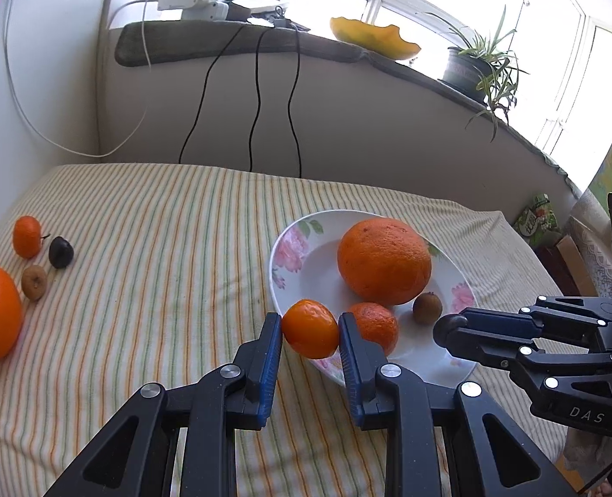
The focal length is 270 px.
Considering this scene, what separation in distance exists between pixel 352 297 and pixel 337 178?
370 mm

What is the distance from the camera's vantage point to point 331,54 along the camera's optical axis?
0.35 m

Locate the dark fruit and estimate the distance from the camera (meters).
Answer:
[450,326], 0.139 meters

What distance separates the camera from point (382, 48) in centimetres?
36.7

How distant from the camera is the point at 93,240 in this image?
186 millimetres

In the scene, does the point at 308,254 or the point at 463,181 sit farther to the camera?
the point at 463,181

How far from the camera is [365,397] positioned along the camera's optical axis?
0.07 meters

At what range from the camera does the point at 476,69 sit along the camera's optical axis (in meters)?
0.40

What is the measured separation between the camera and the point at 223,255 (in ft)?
0.71

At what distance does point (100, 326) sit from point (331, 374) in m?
0.16

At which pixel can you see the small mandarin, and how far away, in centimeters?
(310,328), 11.0 centimeters

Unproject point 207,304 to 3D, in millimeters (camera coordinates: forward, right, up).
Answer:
(178, -70, -39)

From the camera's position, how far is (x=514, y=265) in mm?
337

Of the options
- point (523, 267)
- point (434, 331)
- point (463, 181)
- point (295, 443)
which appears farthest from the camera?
point (463, 181)

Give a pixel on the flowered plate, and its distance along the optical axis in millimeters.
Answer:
(282,263), 185 millimeters

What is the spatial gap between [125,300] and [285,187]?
21.7cm

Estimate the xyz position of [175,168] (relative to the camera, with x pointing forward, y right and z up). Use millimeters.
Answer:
(288, -158, 97)

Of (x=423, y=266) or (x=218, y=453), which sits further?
(x=423, y=266)

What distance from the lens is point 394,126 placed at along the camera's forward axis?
46.0 centimetres

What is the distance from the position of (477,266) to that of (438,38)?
798 mm
